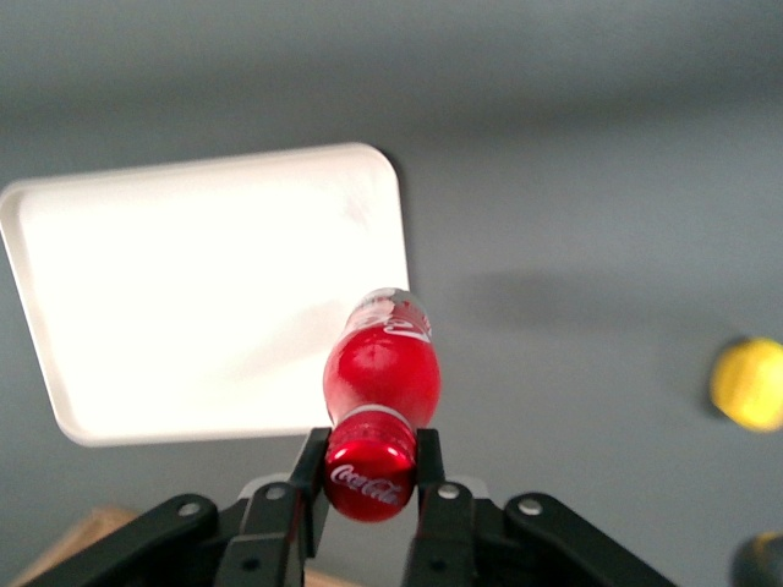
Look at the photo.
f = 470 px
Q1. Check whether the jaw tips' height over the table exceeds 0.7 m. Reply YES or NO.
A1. NO

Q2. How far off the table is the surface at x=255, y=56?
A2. 0.000 m

